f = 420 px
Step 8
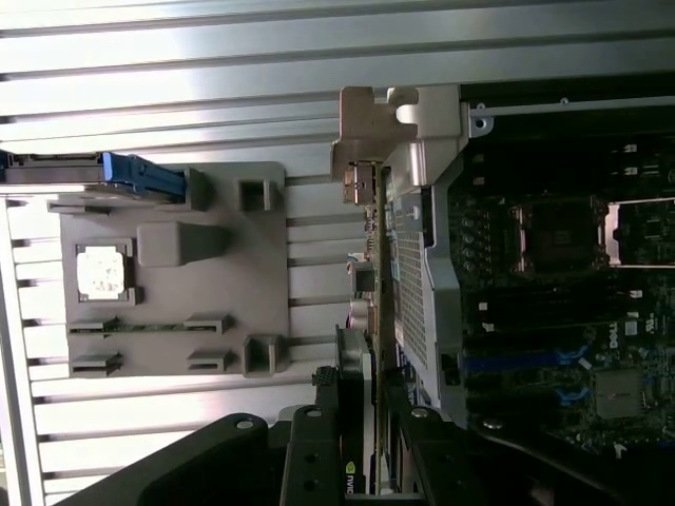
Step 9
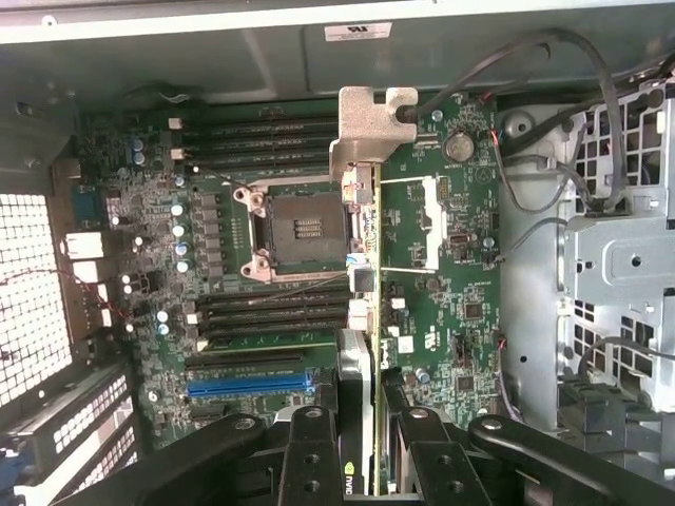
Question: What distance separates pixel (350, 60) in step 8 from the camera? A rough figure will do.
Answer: About 40 cm

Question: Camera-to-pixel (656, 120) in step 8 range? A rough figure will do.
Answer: About 33 cm

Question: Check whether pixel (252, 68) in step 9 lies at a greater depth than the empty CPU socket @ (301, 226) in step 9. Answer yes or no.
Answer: No

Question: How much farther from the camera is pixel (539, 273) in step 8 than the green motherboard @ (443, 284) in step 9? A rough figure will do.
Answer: 8 cm

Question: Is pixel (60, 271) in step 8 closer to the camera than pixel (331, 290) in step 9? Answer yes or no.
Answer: No

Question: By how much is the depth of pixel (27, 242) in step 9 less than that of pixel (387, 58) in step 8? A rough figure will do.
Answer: 16 cm

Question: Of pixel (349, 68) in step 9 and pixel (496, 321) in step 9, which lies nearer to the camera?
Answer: Pixel (349, 68) in step 9

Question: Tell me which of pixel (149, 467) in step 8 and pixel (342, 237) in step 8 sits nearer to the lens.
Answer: Pixel (149, 467) in step 8

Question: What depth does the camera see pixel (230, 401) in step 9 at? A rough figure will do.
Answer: About 32 cm

